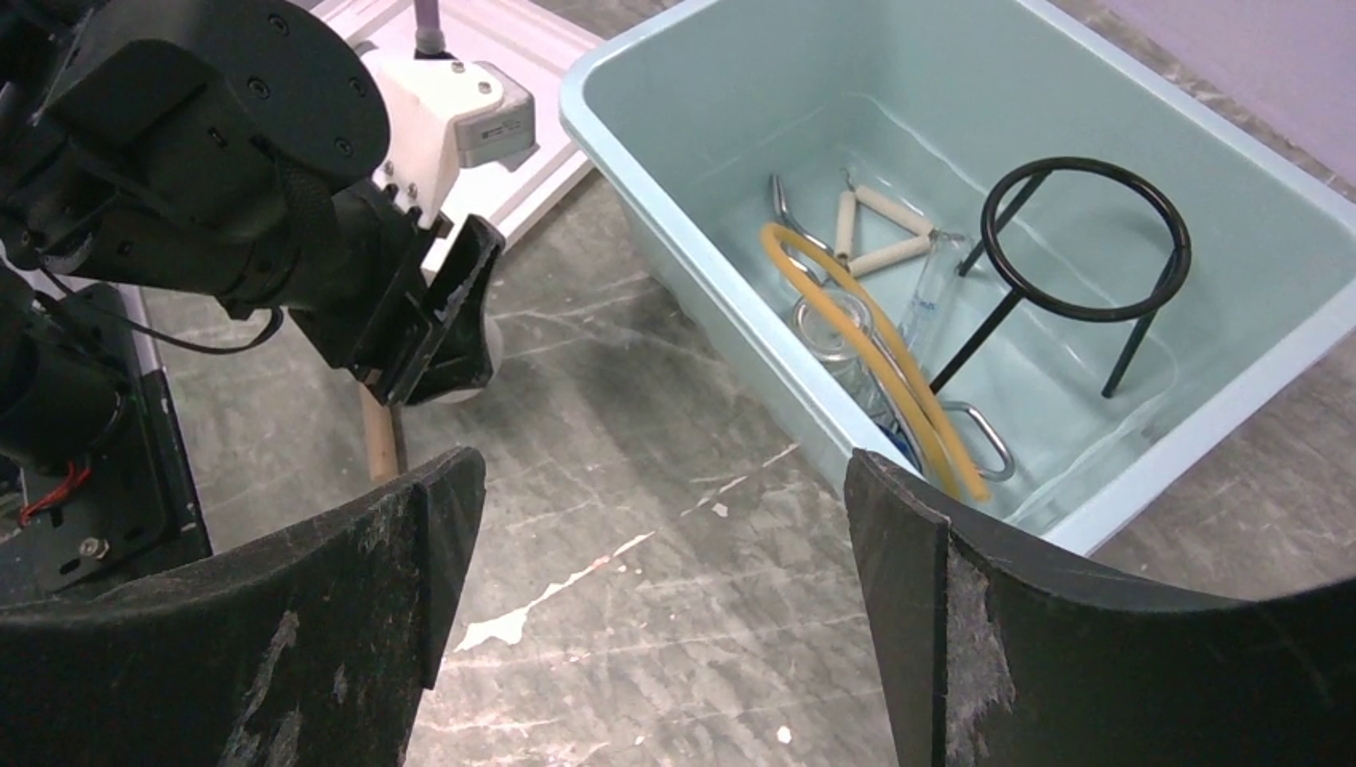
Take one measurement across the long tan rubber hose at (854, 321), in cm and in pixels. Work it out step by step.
Physical size ~ 17.7 cm
Edge pixels: (783, 226), (986, 499)
Size in pixels = sqrt((986 - 783)**2 + (499 - 226)**2) = 340 px
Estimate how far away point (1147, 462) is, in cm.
22.2
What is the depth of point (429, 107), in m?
0.28
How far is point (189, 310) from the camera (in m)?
0.46
